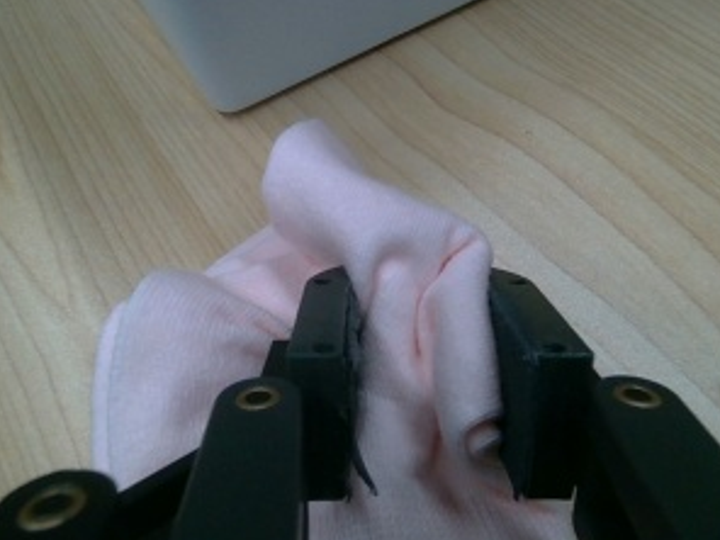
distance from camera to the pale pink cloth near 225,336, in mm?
Roughly 94 millimeters from the viewpoint.
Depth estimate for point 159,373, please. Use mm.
About 91 millimeters from the camera.
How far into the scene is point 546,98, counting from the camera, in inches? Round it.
6 inches or so.
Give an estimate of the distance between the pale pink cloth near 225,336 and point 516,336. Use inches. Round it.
Just about 2 inches.
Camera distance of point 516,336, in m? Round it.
Estimated at 0.07 meters.
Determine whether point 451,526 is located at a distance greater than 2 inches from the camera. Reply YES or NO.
YES
